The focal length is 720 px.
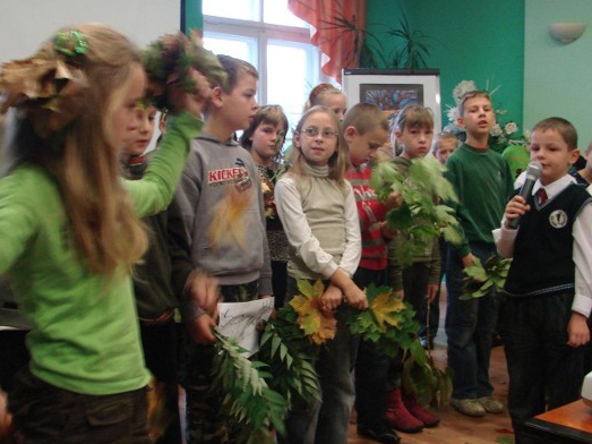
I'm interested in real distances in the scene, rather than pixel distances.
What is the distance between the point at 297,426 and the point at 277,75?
17.0ft

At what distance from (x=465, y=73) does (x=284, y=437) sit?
5.56 meters

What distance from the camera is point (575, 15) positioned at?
6547mm

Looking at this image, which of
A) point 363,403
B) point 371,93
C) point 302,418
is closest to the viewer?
point 302,418

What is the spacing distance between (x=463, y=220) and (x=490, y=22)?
421 cm

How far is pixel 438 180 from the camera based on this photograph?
2.91m

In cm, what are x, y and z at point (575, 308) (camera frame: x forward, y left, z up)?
(260, -100, -31)

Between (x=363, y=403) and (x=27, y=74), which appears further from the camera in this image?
(x=363, y=403)

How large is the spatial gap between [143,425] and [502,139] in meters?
5.32

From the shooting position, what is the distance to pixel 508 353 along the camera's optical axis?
9.25 feet

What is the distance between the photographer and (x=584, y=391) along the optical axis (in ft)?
4.99

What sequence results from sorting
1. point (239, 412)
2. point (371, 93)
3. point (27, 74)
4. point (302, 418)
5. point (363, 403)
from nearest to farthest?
point (27, 74), point (239, 412), point (302, 418), point (363, 403), point (371, 93)

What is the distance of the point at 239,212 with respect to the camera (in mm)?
2376

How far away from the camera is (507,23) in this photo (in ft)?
23.2

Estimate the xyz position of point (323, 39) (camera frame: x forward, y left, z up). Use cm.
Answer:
(715, -27, 182)

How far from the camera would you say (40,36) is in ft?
16.2

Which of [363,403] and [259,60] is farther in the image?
[259,60]

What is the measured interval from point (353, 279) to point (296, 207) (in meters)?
0.51

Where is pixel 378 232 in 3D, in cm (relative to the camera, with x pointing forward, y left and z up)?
(305, -35, -5)

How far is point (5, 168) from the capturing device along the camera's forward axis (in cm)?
125

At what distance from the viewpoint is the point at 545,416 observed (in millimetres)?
1504

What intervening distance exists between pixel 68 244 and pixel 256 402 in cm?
117

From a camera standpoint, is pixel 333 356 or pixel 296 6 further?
pixel 296 6
